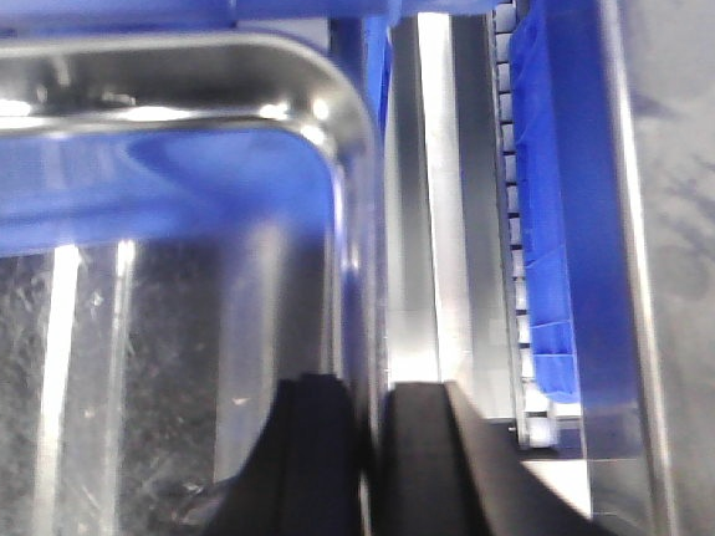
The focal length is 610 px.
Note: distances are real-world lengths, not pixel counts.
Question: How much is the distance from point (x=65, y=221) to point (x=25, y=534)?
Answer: 10.6 centimeters

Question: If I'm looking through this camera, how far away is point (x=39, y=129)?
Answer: 17.7 centimeters

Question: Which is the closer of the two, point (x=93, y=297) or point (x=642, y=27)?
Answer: point (x=642, y=27)

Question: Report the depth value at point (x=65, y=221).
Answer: 19.8 centimeters

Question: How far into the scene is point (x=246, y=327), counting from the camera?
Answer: 19.1 centimeters

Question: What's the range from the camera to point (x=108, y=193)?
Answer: 18.8 centimeters

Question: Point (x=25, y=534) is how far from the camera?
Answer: 20.9 centimeters

